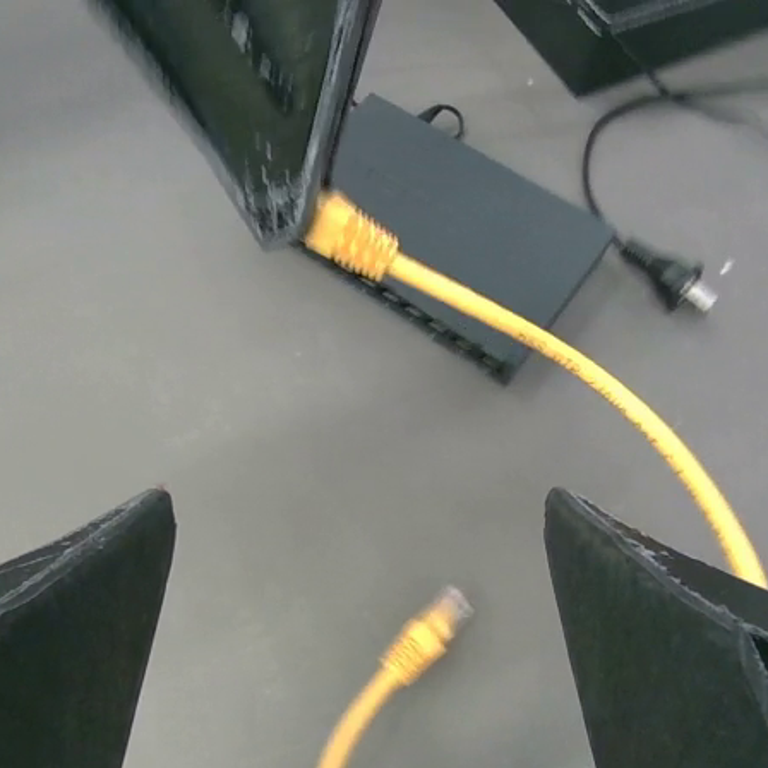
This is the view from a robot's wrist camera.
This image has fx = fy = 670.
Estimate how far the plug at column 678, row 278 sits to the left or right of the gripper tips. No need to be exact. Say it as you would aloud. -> right sixteen centimetres
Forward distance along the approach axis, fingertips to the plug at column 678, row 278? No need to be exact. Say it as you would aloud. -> nineteen centimetres
